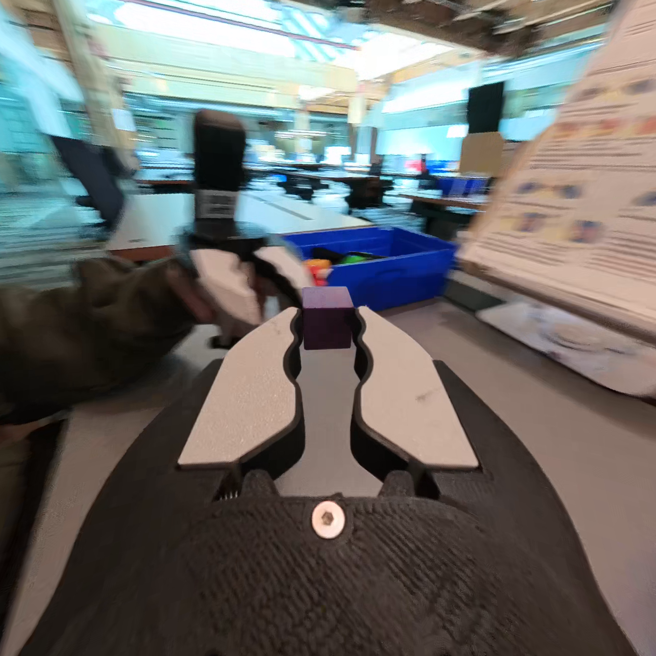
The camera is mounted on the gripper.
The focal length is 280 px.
need distance the spot at [257, 241] to the spot at [230, 337]
Measure in millimetres. Just the number. 91
How far off is the spot at [163, 418] from whoever took this picture (millimetres)? Just the number. 73
How far is the spot at [638, 305] from me, looking through this camera (millimetres)? Just the number. 284
If I'm looking through this camera, how far away is the spot at [230, 337] (millimetres)? Just the number. 202
the depth at the spot at [618, 369] (millimetres)? Just the number. 370
